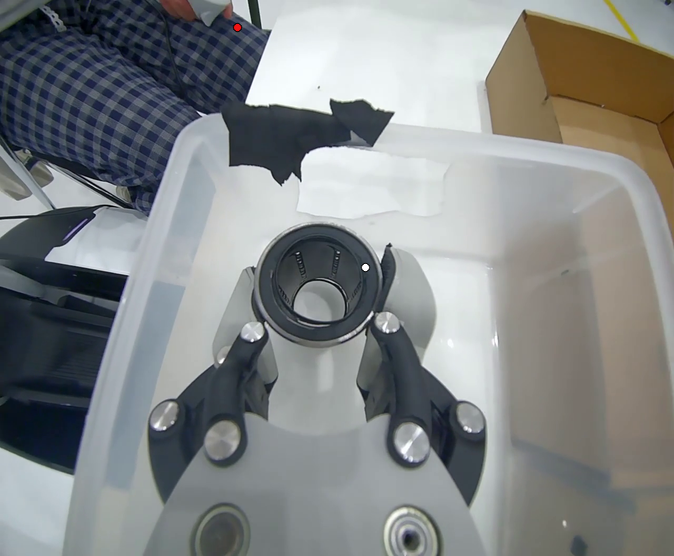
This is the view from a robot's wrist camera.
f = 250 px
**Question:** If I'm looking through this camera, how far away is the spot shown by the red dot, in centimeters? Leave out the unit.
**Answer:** 36.7

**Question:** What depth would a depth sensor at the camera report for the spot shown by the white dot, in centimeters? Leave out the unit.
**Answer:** 10.7

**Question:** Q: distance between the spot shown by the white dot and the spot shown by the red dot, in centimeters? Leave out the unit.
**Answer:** 47.9

